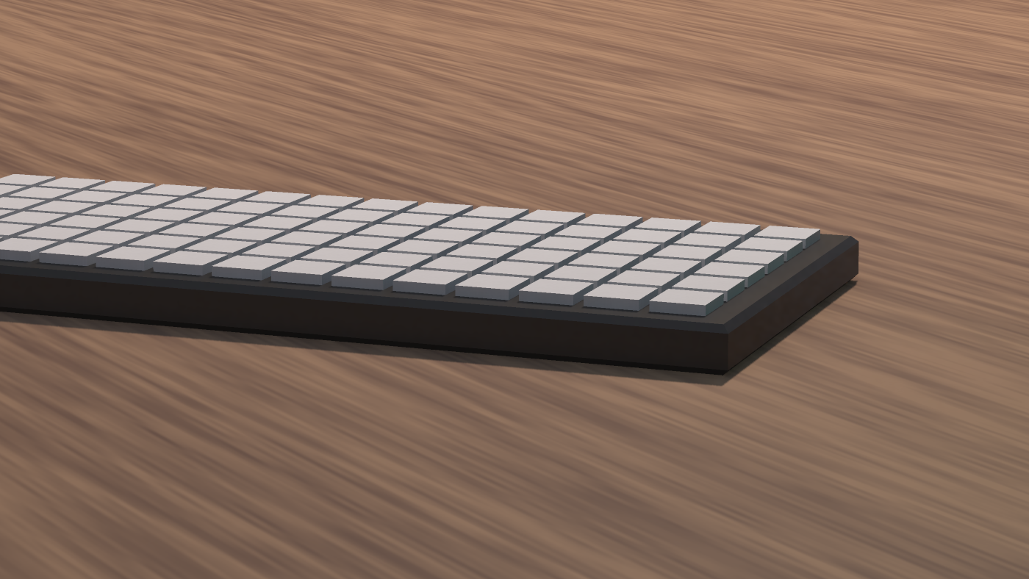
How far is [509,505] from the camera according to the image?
0.666 metres

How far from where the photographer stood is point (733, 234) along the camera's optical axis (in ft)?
2.897

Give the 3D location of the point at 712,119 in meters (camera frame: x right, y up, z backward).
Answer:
(0.081, 0.070, -1.201)

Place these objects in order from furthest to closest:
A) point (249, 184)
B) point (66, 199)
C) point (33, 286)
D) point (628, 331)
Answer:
point (249, 184) > point (66, 199) > point (33, 286) > point (628, 331)

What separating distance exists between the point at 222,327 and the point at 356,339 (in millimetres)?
42

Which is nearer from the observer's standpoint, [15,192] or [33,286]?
[33,286]

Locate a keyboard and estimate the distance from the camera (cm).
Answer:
[412,272], 83.3 cm

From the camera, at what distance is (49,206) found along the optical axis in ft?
3.064

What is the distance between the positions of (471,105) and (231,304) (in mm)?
422

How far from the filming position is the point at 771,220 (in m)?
0.990

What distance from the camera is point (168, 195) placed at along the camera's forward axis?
3.127 ft

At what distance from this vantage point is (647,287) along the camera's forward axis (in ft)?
2.660

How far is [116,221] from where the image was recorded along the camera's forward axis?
0.912 metres

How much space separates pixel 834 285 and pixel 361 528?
263mm

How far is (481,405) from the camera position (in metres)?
0.754

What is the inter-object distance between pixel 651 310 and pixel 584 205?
228 millimetres

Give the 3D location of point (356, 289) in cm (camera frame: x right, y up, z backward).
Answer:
(-4.4, 0.0, -82.5)

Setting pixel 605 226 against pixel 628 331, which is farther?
pixel 605 226
